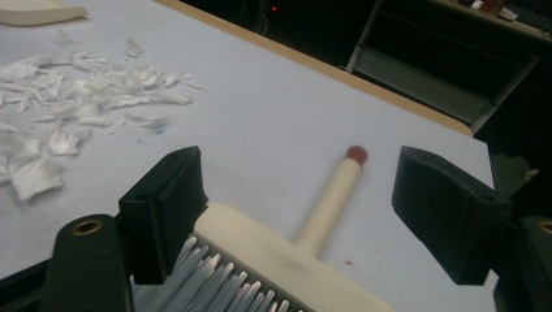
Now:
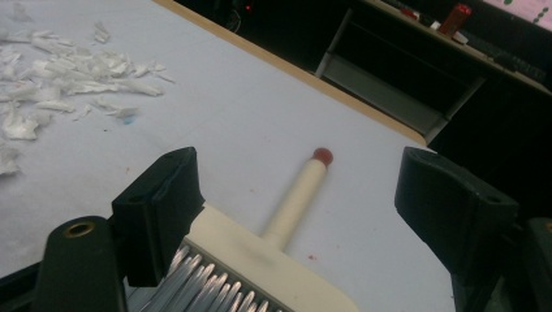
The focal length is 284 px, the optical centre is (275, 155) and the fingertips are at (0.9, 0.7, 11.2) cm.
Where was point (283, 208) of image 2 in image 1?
[316, 211]
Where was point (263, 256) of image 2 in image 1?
[296, 263]
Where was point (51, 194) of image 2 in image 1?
[92, 206]
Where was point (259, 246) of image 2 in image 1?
[292, 252]
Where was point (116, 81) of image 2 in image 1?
[148, 93]
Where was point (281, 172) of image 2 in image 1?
[313, 173]
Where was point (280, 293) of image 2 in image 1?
[315, 303]
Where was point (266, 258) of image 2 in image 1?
[299, 265]
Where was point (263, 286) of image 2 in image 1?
[297, 295]
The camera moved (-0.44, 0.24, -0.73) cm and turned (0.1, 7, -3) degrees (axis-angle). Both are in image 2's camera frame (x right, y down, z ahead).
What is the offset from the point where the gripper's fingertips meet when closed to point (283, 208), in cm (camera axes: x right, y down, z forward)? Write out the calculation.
Match in image 1: (316, 211)
Lens distortion: small
With the camera's turn undone = (316, 211) rotated by (-0.1, -7, 3) degrees = (278, 212)
Parallax in x = 278 − 283 = -5 px, too small to triangulate
Depth by eye ≈ 24.5 cm
Right of the camera = (x − centre x) × depth / focal length = (283 − 275) × 24.5 / 284 = 0.7 cm
Down from the camera = (y − centre y) × depth / focal length = (208 − 155) × 24.5 / 284 = 4.6 cm
From the fingertips = (right, down, depth) − fingertips = (0.7, 4.6, 24.5) − (0.9, 0.7, 11.2) = (-0.2, 3.9, 13.3) cm
Is that point where the fingertips would close? no
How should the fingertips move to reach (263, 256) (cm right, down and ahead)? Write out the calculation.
Match in image 1: (296, 263)
Lens distortion: small
With the camera's turn undone = (296, 263) rotated by (-0.1, -7, 3) degrees = (256, 264)
Parallax in y = 264 − 256 = 8 px, too small to triangulate
Depth by eye ≈ 18.6 cm
Right of the camera = (x − centre x) × depth / focal length = (263 − 275) × 18.6 / 284 = -0.8 cm
Down from the camera = (y − centre y) × depth / focal length = (256 − 155) × 18.6 / 284 = 6.6 cm
From the fingertips = (right, down, depth) − fingertips = (-0.8, 6.6, 18.6) − (0.9, 0.7, 11.2) = (-1.7, 5.9, 7.4) cm
Is that point where the fingertips would close? no
